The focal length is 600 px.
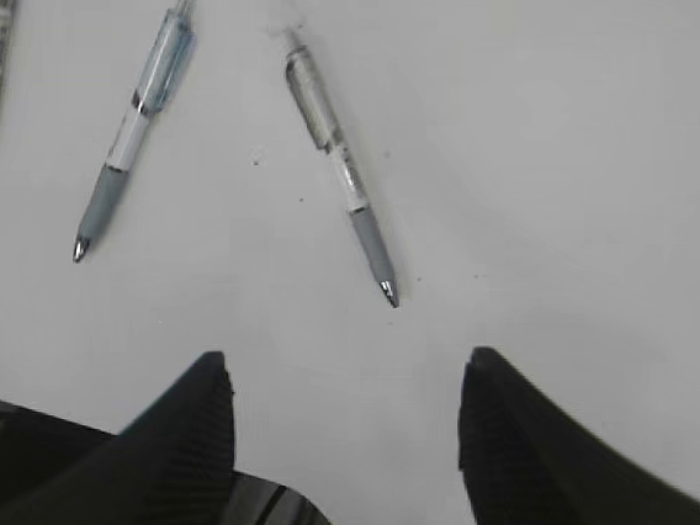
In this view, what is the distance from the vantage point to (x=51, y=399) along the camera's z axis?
33.9 centimetres

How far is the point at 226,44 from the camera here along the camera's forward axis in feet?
0.984

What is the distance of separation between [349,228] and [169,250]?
9.6cm

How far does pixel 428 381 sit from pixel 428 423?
2.4cm

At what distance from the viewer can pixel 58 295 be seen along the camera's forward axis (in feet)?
1.074

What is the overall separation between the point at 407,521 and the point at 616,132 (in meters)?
0.236

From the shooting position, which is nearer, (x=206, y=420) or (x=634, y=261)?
(x=206, y=420)

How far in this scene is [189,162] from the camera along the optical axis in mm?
311

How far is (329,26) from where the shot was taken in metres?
0.296

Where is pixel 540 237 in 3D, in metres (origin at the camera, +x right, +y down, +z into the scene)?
(0.097, -0.013, 0.310)

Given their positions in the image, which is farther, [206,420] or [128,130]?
[128,130]

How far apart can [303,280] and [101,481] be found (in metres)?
0.244

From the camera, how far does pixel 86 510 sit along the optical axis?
0.070 meters

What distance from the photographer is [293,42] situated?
0.297 m

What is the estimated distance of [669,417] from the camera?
325 millimetres

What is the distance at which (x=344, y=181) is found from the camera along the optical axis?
302 mm

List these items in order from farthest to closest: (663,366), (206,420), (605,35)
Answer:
(663,366), (605,35), (206,420)

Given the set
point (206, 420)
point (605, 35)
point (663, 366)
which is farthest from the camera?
point (663, 366)

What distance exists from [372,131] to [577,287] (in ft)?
0.435

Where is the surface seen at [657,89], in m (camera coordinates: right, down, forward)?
(0.150, -0.084, 0.294)

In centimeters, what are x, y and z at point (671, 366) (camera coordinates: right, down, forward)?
(16.7, 5.4, 32.0)

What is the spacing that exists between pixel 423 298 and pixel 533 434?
0.764 feet

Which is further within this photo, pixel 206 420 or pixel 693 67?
pixel 693 67
